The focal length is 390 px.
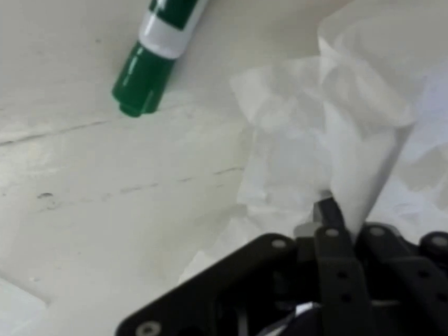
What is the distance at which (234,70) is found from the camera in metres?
0.163

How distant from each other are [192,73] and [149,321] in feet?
0.338

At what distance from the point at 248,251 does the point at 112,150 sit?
3.60 inches

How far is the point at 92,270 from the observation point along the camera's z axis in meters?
0.220

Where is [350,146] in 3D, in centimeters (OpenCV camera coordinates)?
(4.7, -0.8, 14.1)

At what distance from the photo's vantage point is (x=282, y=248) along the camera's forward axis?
11.6 centimetres

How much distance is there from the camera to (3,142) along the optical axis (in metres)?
0.173

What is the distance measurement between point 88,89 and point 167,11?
5.1 centimetres

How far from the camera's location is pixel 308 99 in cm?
15.7

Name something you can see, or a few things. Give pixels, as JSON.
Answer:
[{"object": "tissue", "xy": [289, 132]}]

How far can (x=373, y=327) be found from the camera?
0.075 meters

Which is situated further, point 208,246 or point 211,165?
point 208,246

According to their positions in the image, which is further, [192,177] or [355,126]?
[192,177]

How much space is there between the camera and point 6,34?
149mm

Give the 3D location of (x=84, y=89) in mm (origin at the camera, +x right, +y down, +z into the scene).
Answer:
(-56, -32, 163)

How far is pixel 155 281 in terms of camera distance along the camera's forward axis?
0.756 feet

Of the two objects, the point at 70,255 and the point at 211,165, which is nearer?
the point at 211,165

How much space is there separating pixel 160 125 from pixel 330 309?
4.57 inches
